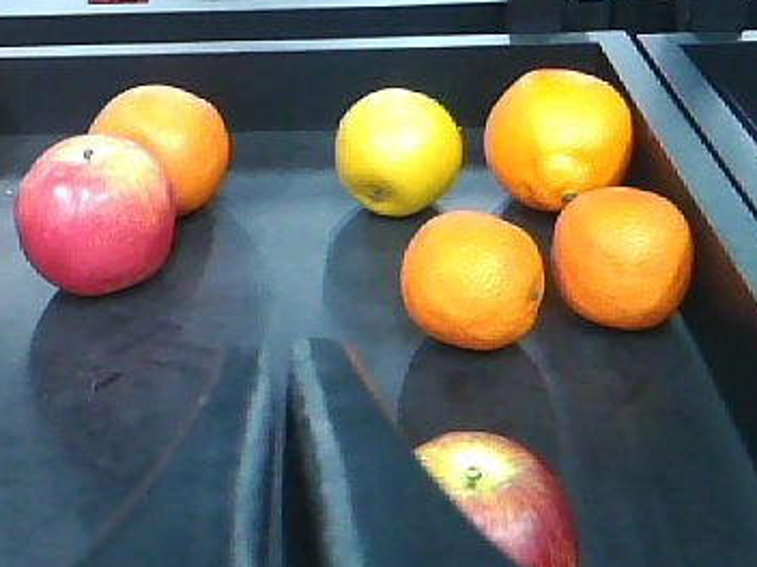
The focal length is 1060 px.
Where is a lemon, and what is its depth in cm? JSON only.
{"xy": [398, 142], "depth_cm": 67.9}
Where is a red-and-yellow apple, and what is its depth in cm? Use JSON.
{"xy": [500, 484], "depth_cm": 37.4}
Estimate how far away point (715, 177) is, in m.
0.599
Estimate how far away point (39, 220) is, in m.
0.610
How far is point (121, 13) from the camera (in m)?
0.951
